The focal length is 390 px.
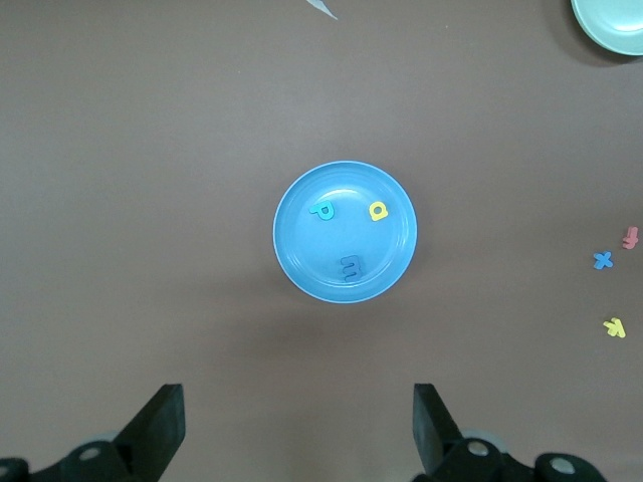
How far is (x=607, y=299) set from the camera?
23.35 inches

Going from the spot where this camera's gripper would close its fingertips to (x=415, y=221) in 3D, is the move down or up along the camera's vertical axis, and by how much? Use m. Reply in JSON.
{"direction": "up", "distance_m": 0.095}

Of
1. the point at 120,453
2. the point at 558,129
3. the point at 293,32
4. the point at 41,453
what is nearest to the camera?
the point at 120,453

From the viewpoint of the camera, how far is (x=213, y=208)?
0.545m

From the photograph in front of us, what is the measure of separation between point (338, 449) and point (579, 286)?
1.475ft

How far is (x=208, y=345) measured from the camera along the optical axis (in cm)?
57.6

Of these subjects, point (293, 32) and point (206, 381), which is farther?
point (206, 381)

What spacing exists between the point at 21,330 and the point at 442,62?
70.8cm

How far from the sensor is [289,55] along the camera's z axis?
517 mm

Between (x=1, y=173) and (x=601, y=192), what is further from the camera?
(x=601, y=192)

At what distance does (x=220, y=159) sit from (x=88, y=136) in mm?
178

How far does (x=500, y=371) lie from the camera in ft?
1.979

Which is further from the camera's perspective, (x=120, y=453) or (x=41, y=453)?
(x=41, y=453)

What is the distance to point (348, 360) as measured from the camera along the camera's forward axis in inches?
23.19

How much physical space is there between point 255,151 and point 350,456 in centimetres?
49.1

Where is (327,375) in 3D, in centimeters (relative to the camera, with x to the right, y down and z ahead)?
(0.4, 19.7, 59.1)

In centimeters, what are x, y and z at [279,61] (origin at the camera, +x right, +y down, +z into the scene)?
(-6.0, -24.5, 51.7)

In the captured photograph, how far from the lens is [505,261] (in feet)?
1.888

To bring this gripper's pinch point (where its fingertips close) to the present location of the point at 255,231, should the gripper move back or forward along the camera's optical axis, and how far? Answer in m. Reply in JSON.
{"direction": "forward", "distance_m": 0.388}

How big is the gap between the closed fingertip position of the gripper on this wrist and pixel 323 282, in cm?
38.9

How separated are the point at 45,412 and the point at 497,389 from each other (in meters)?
0.693

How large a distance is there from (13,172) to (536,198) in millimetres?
732

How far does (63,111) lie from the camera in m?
0.515

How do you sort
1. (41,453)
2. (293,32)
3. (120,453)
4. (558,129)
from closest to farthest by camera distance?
(120,453) < (293,32) < (558,129) < (41,453)

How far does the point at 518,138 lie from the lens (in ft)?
1.796

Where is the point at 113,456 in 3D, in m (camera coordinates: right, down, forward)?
(-0.056, 0.056, 0.103)

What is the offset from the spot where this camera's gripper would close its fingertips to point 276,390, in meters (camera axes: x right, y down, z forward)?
(-0.063, 0.158, 0.427)
